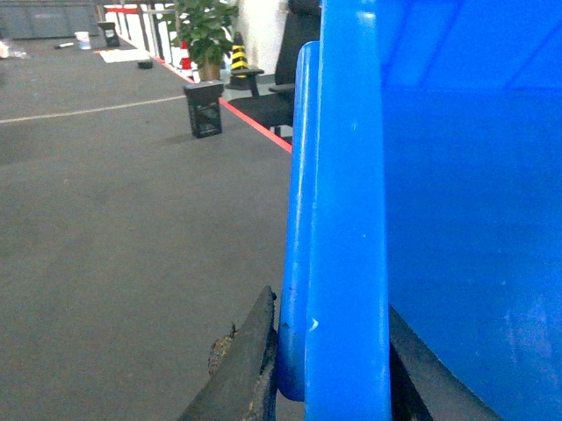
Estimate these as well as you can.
Looking through the camera, the box near (342,220) is about 7.3 centimetres away.
Point (151,398) sits deeper in the scene than point (421,32), by 14.3 centimetres.
The additional distance from the camera to point (3,266), beyond point (332,39), is 46.0 centimetres.
Between point (72,326) and point (513,229), the one that lies farther from the camera is point (72,326).
